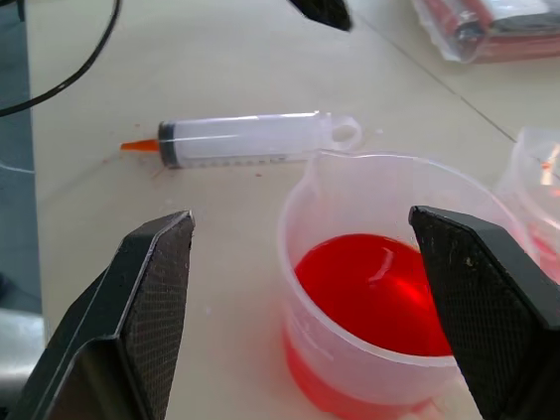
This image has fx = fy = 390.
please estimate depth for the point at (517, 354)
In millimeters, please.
63 mm.
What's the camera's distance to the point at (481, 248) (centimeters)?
7.3 cm.
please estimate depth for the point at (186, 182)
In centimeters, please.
31.5 cm.
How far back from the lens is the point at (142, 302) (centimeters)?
6.3 cm.
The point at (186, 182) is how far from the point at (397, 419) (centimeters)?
22.1 cm.
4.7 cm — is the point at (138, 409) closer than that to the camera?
No.
